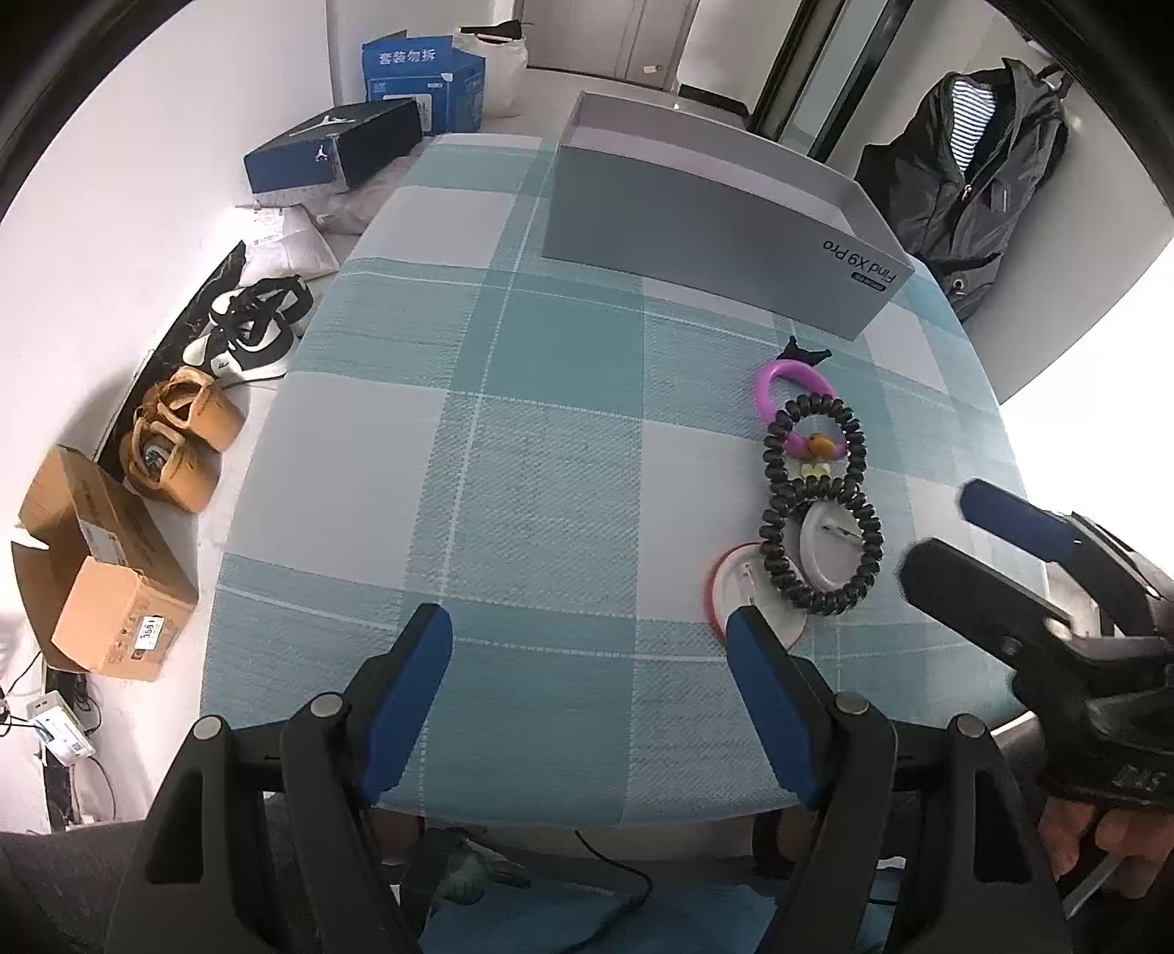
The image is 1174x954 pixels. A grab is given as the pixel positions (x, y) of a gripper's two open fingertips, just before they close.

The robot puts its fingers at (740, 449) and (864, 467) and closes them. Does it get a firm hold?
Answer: Yes

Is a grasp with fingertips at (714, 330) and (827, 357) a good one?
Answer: No

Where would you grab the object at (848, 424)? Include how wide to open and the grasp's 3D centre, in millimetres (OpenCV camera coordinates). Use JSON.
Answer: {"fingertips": [[731, 476], [871, 465]], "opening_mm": 80, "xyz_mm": [92, -13, 168]}

